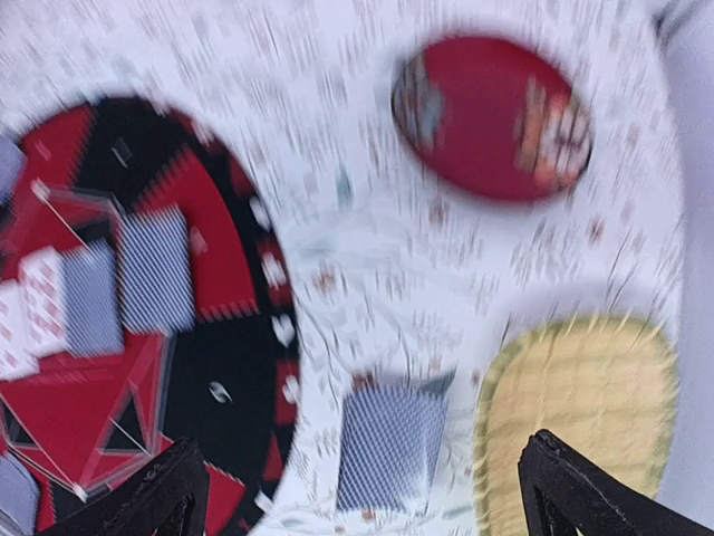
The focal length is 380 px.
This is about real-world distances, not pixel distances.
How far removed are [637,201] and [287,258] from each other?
0.947 feet

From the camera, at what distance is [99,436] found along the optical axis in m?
0.246

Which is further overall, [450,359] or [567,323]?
[450,359]

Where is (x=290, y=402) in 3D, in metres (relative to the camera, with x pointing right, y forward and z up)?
(-0.047, 0.247, -0.094)

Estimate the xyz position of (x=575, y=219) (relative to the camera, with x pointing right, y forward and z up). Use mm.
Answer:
(166, 258, 36)

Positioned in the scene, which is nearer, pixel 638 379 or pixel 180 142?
pixel 638 379

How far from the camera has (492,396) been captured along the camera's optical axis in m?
0.225

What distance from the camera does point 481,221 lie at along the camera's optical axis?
260 millimetres

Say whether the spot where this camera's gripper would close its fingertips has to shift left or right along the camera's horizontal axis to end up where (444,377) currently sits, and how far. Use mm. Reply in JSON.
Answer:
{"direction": "right", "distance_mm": 57}

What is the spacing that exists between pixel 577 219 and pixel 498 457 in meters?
0.185

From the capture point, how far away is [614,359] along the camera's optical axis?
223 millimetres

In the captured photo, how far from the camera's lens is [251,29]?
285mm

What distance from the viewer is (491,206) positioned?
0.261 metres

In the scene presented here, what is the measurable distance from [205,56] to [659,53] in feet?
1.514

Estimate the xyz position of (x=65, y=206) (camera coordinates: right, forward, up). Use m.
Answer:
(-0.265, 0.270, 0.054)

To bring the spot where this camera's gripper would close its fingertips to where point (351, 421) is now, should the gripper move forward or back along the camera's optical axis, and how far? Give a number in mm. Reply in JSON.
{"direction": "forward", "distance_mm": 141}

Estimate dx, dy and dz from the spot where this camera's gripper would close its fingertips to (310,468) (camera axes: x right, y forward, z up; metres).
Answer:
(-0.035, 0.149, -0.091)

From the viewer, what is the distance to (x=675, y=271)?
25.0cm

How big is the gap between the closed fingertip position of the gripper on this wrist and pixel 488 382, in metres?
0.152

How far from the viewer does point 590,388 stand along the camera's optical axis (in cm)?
23.1

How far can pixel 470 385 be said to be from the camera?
0.247 metres

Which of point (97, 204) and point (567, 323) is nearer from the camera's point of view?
point (567, 323)

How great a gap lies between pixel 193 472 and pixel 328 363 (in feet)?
0.542

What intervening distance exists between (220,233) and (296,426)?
14.6cm

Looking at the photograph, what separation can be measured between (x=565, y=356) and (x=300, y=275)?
0.192m
